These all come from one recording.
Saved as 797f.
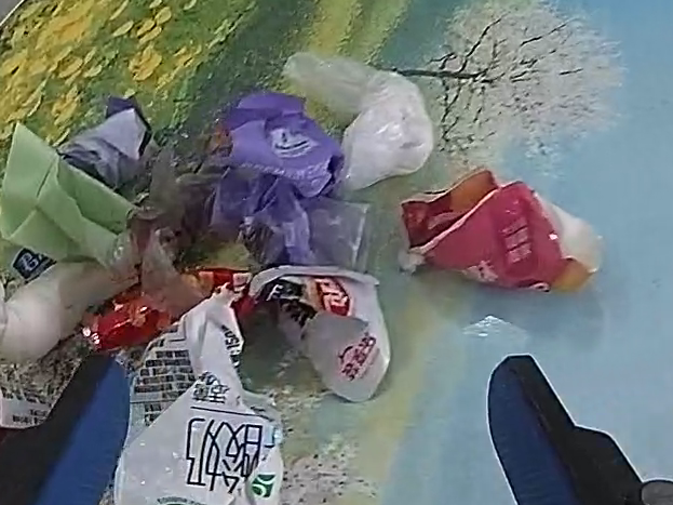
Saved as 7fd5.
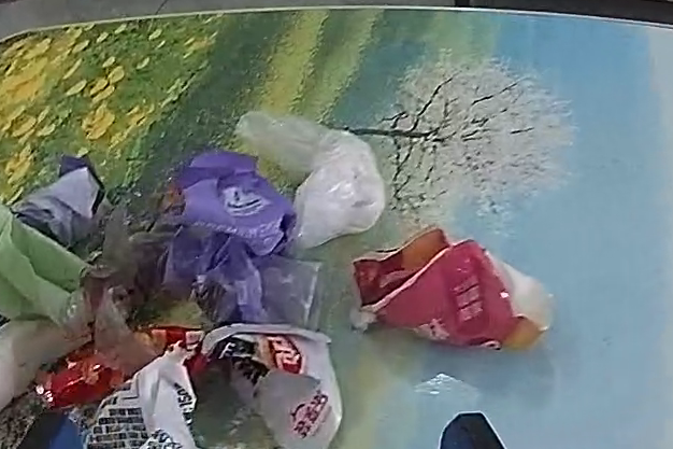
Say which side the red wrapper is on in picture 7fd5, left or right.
right

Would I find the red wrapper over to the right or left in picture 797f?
right

